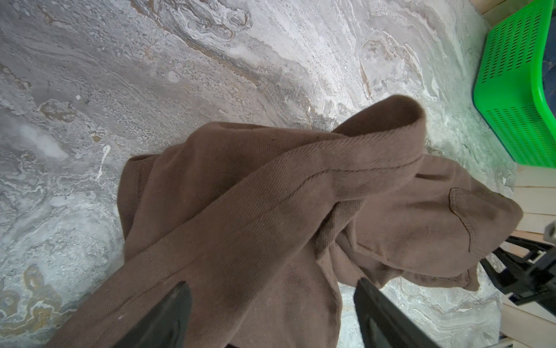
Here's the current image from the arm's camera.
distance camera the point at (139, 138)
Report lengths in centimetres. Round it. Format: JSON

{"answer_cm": 18}

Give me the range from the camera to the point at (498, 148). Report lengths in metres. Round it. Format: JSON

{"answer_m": 0.48}

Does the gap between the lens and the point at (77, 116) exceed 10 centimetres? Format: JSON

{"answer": true}

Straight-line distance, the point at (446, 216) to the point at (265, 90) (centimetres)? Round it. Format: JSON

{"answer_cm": 32}

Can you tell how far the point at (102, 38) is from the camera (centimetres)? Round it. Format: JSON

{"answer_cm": 17}

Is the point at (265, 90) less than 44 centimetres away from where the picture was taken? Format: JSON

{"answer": true}

